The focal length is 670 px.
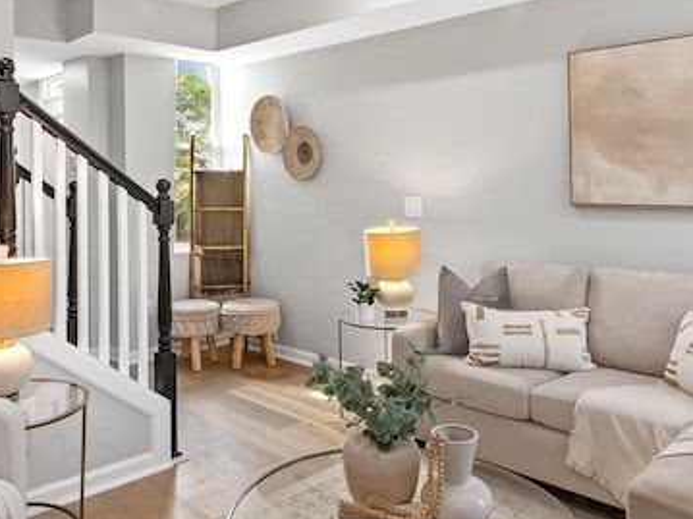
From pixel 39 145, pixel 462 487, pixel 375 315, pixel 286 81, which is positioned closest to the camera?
pixel 462 487

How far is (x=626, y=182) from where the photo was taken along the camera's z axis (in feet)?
10.9

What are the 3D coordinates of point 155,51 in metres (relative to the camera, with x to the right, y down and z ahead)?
(-1.38, -1.51, 4.67)

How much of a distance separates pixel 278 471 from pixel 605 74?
254 centimetres

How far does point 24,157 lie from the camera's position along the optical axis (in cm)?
542

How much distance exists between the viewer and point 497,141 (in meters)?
3.82

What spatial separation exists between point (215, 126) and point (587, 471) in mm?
3995

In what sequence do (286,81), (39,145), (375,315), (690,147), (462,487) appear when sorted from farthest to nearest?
1. (286,81)
2. (375,315)
3. (690,147)
4. (39,145)
5. (462,487)

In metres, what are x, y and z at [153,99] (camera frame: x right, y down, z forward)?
(-1.46, -1.21, 4.89)

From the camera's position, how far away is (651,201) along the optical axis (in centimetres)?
326

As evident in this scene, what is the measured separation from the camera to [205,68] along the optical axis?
5.36 meters

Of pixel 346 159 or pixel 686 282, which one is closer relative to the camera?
pixel 686 282

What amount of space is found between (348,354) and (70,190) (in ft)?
7.16

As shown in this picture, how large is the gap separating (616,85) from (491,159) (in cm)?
78

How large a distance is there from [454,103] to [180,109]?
2.36 m

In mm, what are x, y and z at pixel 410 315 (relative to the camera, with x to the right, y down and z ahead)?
(373, 332, 4051)

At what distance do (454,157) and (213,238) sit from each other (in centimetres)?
210

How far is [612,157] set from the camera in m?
3.35

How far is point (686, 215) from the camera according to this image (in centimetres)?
320

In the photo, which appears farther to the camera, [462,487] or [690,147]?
[690,147]

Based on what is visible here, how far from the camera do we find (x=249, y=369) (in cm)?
476

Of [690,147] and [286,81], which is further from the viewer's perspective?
[286,81]

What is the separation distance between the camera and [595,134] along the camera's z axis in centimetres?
340
